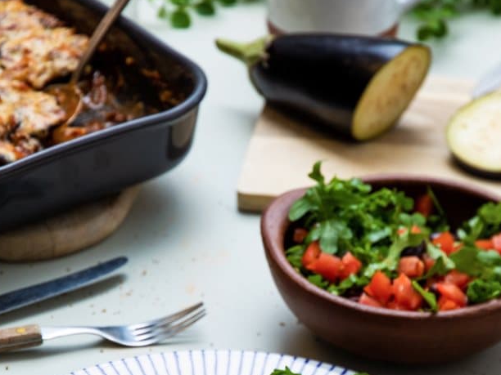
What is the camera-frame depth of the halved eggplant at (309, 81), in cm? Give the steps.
Opposite edges: (215, 46), (431, 64)
Real span parallel to the image plane ≈ 14.7 cm
Span in pixels = √((431 - 215)² + (64 - 46)²) = 217 px
Focal length ≈ 1820 px
Distance = focal length · real span / span in pixels = 1820 · 14.7 / 217 = 123.3 cm
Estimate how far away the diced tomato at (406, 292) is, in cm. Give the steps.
Opposite edges: (403, 273), (403, 310)
Real span parallel to the image plane ≈ 2.0 cm
Span in pixels = 310 - 273 = 37 px
Distance = focal length · real span / span in pixels = 1820 · 2.0 / 37 = 98.4 cm
